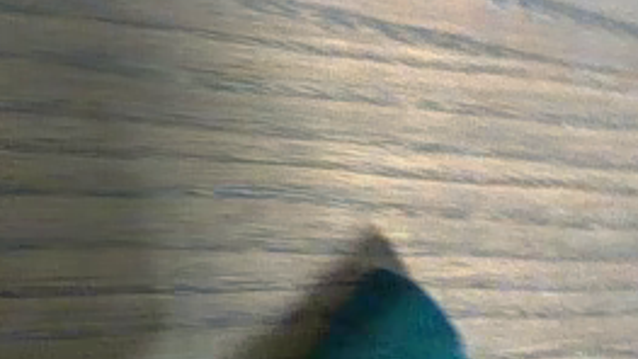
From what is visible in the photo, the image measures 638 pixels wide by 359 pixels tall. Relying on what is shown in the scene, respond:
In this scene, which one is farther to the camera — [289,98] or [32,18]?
[289,98]

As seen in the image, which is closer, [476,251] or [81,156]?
[81,156]

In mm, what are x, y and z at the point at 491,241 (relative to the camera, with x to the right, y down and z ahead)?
(29, 11, 147)

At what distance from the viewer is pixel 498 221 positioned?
0.485ft

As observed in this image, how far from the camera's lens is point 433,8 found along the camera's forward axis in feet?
0.465

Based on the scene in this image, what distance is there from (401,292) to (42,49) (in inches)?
2.69

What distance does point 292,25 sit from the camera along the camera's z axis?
0.126m

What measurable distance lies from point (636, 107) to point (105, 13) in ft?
0.366

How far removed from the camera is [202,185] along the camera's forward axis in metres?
0.116

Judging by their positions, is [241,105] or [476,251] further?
[476,251]

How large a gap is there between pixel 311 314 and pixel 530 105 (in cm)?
6.0

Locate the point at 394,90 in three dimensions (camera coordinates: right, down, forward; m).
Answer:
(0.012, -0.015, 0.136)

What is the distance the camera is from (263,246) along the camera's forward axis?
0.121 m

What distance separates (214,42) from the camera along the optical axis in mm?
118

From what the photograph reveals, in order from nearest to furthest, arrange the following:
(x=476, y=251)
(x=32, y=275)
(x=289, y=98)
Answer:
(x=32, y=275), (x=289, y=98), (x=476, y=251)

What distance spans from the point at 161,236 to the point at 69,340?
0.019 metres

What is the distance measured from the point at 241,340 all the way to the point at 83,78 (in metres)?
0.045

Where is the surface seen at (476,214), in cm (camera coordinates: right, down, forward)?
(2.7, 0.6, 14.5)

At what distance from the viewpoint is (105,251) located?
107mm

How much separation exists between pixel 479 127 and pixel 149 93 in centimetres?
6.3

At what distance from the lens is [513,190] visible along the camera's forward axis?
0.150 metres

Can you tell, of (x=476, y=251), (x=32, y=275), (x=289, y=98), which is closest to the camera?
(x=32, y=275)

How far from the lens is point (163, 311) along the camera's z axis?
112 mm
